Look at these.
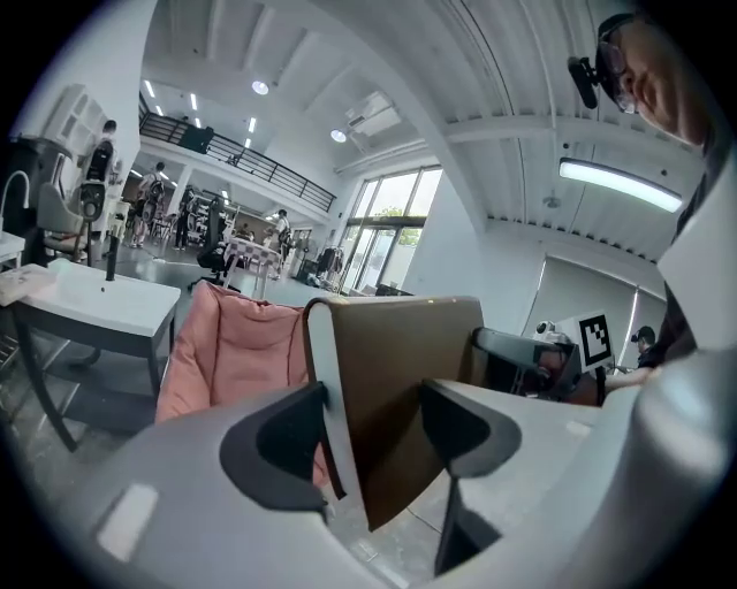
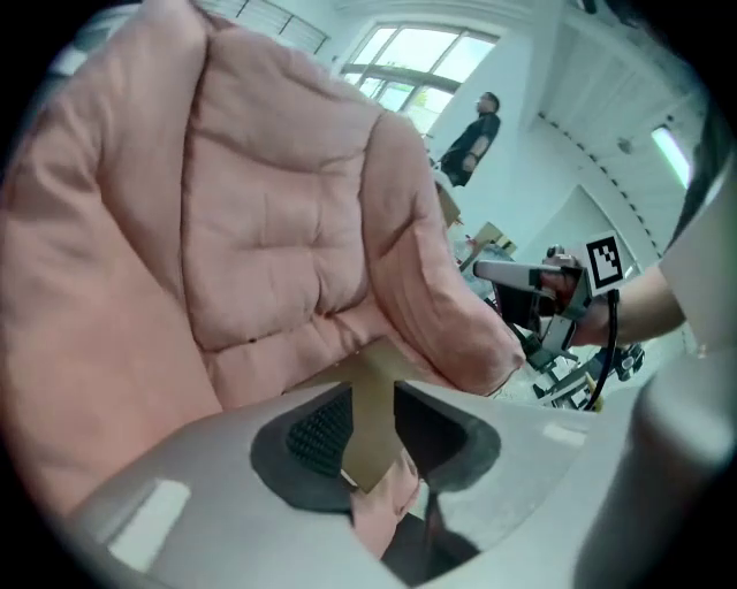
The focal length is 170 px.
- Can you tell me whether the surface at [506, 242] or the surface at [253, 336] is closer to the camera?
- the surface at [253, 336]
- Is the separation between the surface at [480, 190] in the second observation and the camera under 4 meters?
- yes
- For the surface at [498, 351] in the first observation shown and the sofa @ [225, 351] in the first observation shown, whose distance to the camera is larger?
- the sofa @ [225, 351] in the first observation shown
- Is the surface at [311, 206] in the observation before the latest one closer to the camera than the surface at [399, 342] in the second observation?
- no
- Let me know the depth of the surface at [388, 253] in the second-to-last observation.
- 4.56 meters
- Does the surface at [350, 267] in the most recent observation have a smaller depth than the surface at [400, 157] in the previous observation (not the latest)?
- yes
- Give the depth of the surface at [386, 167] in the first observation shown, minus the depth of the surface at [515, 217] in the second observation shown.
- 2.66 meters
